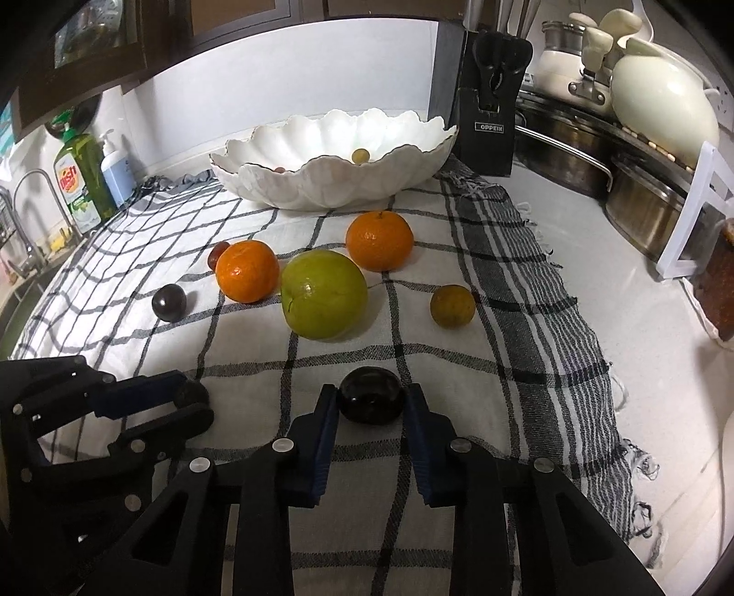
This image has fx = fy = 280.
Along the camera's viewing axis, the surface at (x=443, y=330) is 16 cm out.
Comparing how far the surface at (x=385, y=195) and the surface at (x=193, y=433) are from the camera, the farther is the surface at (x=385, y=195).
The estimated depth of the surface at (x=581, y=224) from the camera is 25 cm.
